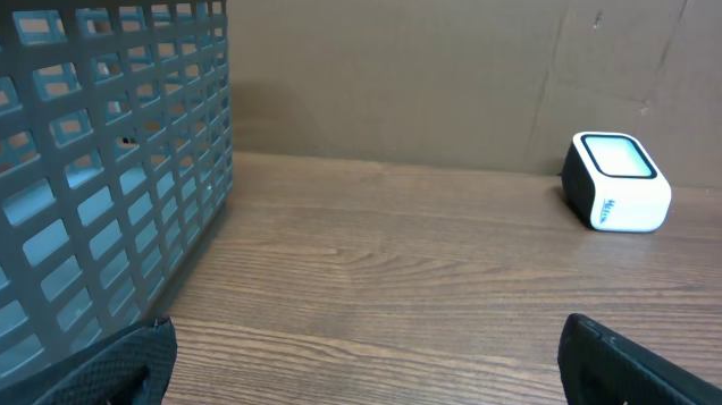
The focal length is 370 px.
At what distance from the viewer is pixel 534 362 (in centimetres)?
28.8

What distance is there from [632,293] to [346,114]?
0.458 metres

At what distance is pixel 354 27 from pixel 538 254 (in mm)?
410

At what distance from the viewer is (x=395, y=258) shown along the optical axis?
0.401 metres

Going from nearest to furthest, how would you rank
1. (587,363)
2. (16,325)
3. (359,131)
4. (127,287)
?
(587,363) → (16,325) → (127,287) → (359,131)

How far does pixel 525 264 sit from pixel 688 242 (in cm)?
22.1

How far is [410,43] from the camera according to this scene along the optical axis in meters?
0.550

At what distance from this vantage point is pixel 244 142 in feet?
2.253

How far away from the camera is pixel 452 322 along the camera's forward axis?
32.3 cm

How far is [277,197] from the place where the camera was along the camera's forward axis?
515 mm

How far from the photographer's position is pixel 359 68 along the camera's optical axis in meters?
0.582

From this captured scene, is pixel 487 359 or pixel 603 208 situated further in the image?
pixel 603 208

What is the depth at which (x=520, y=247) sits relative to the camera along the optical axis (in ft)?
1.384

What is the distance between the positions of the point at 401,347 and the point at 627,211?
338 millimetres

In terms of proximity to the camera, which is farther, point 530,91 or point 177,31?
point 530,91

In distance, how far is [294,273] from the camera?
375 mm

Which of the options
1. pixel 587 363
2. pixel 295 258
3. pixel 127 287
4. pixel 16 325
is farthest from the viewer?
pixel 295 258

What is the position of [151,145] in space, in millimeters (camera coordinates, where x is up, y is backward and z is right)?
(36, -234, -134)

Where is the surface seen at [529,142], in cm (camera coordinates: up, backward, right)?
(9.5, -58.3, 26.7)

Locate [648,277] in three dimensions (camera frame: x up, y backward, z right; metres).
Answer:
(-0.078, -0.380, 0.299)

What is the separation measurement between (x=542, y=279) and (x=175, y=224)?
34.8 centimetres

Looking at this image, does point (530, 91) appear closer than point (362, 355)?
No

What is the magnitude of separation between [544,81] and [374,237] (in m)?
0.352
